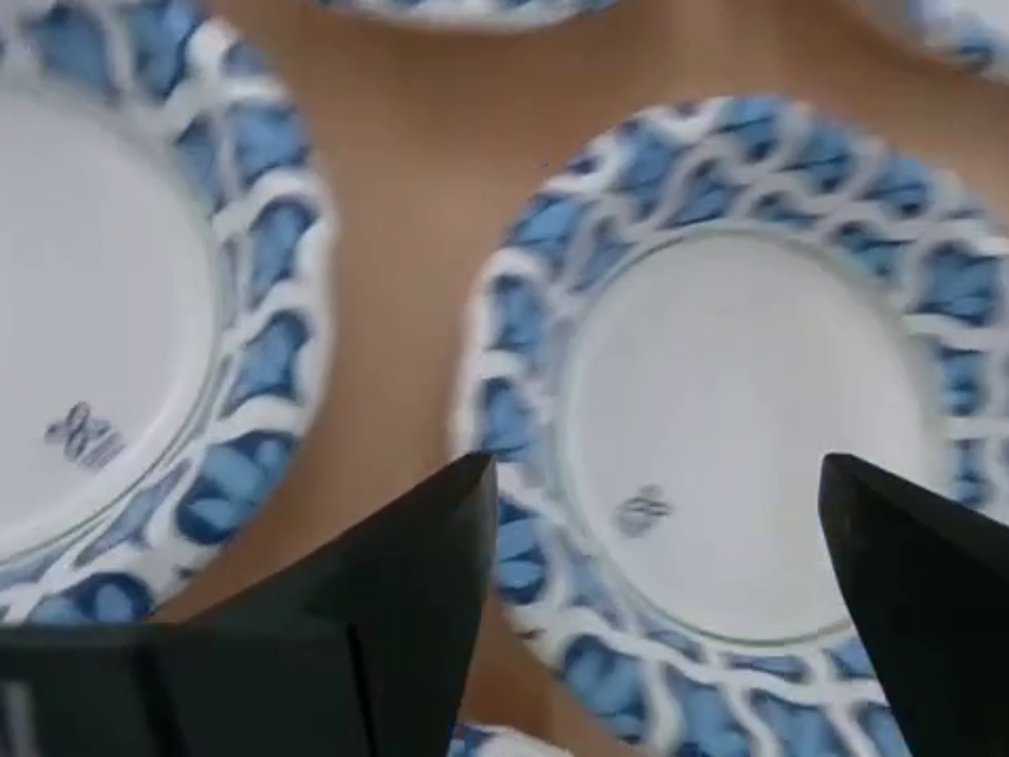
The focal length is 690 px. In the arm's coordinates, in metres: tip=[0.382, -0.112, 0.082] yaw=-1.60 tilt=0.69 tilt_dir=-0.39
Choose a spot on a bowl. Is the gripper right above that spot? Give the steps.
Bowl: pixel (783, 421)
Going straight down, the gripper lands at: (559, 522)
Offset right in the image ≈ 0.085 m
Offset up in the image ≈ 0.037 m
Image right, in the arm's axes = (cos(yaw), sin(yaw)) = (cos(-1.60), sin(-1.60)) = (-0.029, -1.000)
Image up, in the arm's axes = (-sin(yaw), cos(yaw)) = (1.000, -0.029)
Move = offset right × image right + offset up × image up = 0.085 × (-0.029, -1.000) + 0.037 × (1.000, -0.029) = (0.035, -0.086) m
Target = tip + move = (0.382, -0.112) + (0.035, -0.086) = (0.417, -0.198) m
Length of the move = √(0.035² + (-0.086)²) = 0.093 m
Lined up (within 0.02 m)? 0.093 ≥ 0.02, so no
